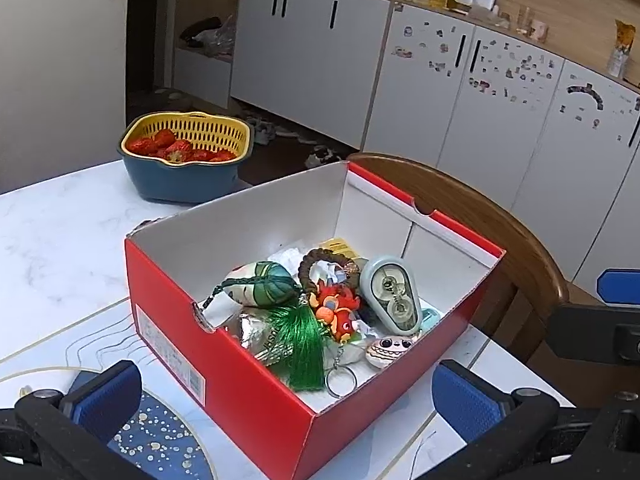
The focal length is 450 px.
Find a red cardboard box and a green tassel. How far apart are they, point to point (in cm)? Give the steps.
Red cardboard box: at (179, 255), depth ≈ 40.0 cm
Green tassel: at (297, 329), depth ≈ 37.3 cm
Gap in the image plane ≈ 12.2 cm
Depth gap = 40.0 − 37.3 = 2.7 cm
Distance = √(gap in the image plane² + depth gap²) = √(12.2² + 2.7²) = 12.5 cm
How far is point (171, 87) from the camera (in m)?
3.108
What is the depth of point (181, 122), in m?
0.662
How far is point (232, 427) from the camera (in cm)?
32.4
